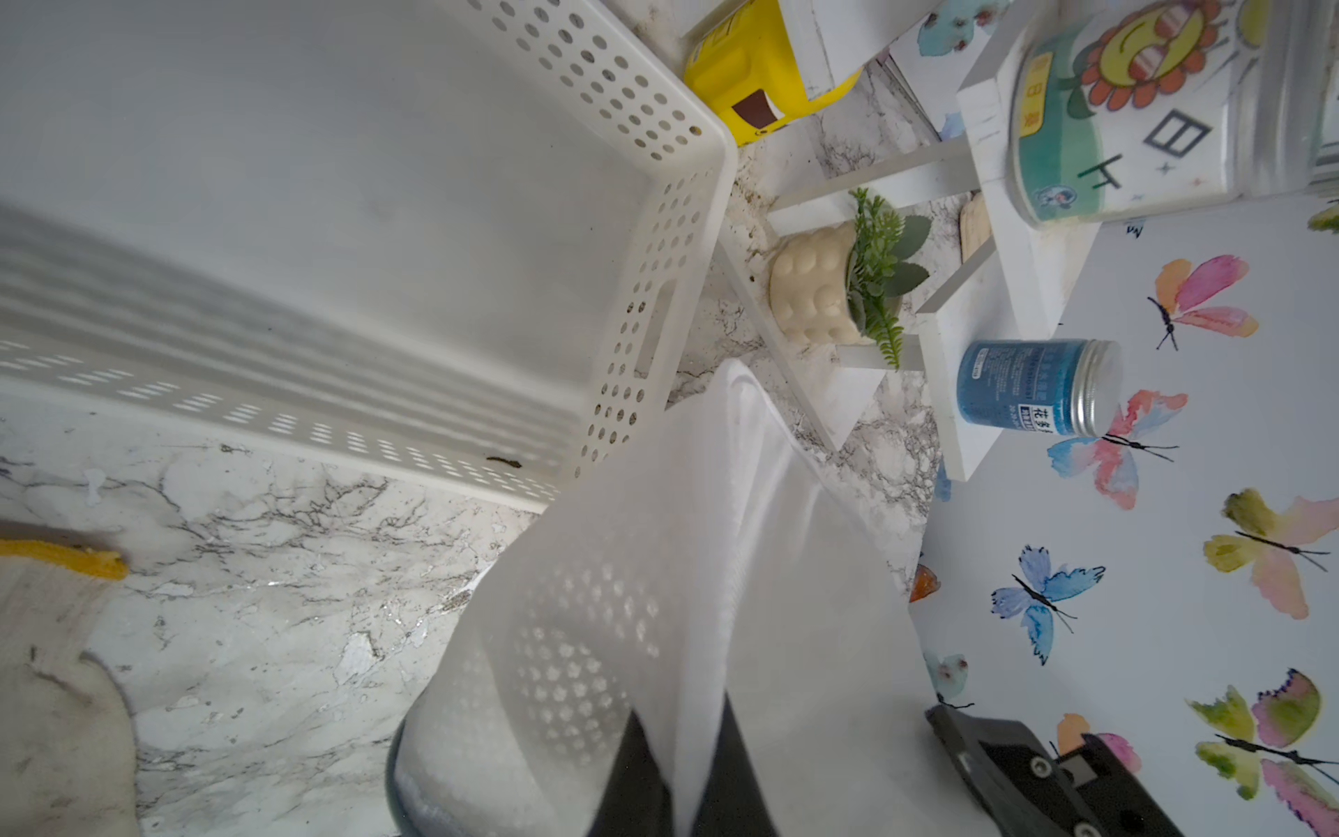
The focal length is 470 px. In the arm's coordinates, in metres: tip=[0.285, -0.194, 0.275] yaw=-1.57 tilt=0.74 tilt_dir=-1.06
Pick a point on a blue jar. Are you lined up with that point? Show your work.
Blue jar: pixel (1029, 385)
Spot straight below the gripper: (422, 466)
Offset right in the picture: about 0.342 m
Offset up in the picture: about 0.046 m
Picture right, in the arm's axes = (cos(yaw), sin(yaw)) = (cos(-1.57), sin(-1.57)) = (0.001, -1.000)
Picture up, in the arm's axes = (-sin(yaw), cos(yaw)) = (1.000, 0.001)
Move = offset right * picture right + offset up * picture up = 0.342 * (0.001, -1.000) + 0.046 * (1.000, 0.001) = (0.046, -0.342) m
Target = tip + move = (0.285, -0.194) + (0.046, -0.342) = (0.331, -0.536) m
Length of the move = sqrt(0.046^2 + (-0.342)^2) = 0.345 m
Lined up (within 0.02 m)? 0.345 >= 0.02, so no
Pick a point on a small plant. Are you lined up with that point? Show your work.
Small plant: pixel (881, 274)
Spot straight below the gripper: (422, 466)
Offset right in the picture: about 0.296 m
Offset up in the picture: about 0.123 m
Picture right, in the arm's axes = (cos(yaw), sin(yaw)) = (cos(-1.57), sin(-1.57)) = (0.001, -1.000)
Picture up, in the arm's axes = (-sin(yaw), cos(yaw)) = (1.000, 0.001)
Move = offset right * picture right + offset up * picture up = 0.296 * (0.001, -1.000) + 0.123 * (1.000, 0.001) = (0.123, -0.296) m
Target = tip + move = (0.285, -0.194) + (0.123, -0.296) = (0.408, -0.490) m
Length of the move = sqrt(0.123^2 + (-0.296)^2) = 0.321 m
Lined up (within 0.02 m)? 0.321 >= 0.02, so no
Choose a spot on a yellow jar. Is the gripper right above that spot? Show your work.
Yellow jar: pixel (741, 74)
Spot straight below the gripper: (422, 466)
Offset right in the picture: about 0.179 m
Offset up in the picture: about 0.231 m
Picture right, in the arm's axes = (cos(yaw), sin(yaw)) = (cos(-1.57), sin(-1.57)) = (0.001, -1.000)
Picture up, in the arm's axes = (-sin(yaw), cos(yaw)) = (1.000, 0.001)
Move = offset right * picture right + offset up * picture up = 0.179 * (0.001, -1.000) + 0.231 * (1.000, 0.001) = (0.231, -0.179) m
Target = tip + move = (0.285, -0.194) + (0.231, -0.179) = (0.516, -0.373) m
Length of the move = sqrt(0.231^2 + (-0.179)^2) = 0.292 m
Lined up (within 0.02 m)? 0.292 >= 0.02, so no
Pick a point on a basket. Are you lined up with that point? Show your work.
Basket: pixel (360, 224)
Spot straight below the gripper: (422, 466)
Offset right in the picture: about -0.023 m
Offset up in the picture: about 0.133 m
Picture right, in the arm's axes = (cos(yaw), sin(yaw)) = (cos(-1.57), sin(-1.57)) = (0.001, -1.000)
Picture up, in the arm's axes = (-sin(yaw), cos(yaw)) = (1.000, 0.001)
Move = offset right * picture right + offset up * picture up = -0.023 * (0.001, -1.000) + 0.133 * (1.000, 0.001) = (0.133, 0.023) m
Target = tip + move = (0.285, -0.194) + (0.133, 0.023) = (0.418, -0.171) m
Length of the move = sqrt(0.133^2 + 0.023^2) = 0.135 m
Lined up (within 0.02 m)? 0.135 >= 0.02, so no
